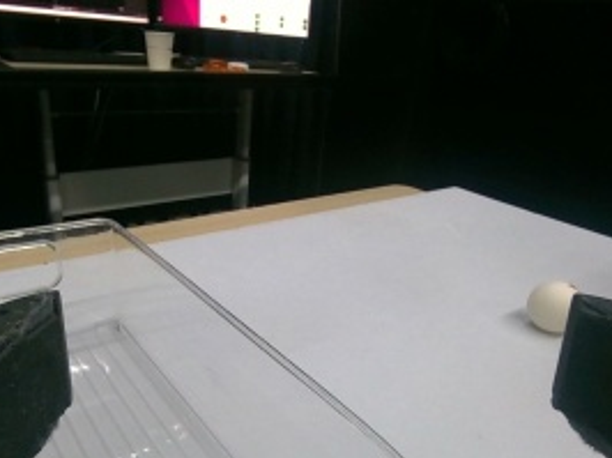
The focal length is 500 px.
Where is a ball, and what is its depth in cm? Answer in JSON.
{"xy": [551, 307], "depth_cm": 37.6}
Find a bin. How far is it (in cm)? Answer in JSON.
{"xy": [159, 424], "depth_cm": 27.6}
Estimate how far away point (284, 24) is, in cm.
157.8
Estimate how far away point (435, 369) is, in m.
0.343
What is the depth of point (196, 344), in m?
0.266
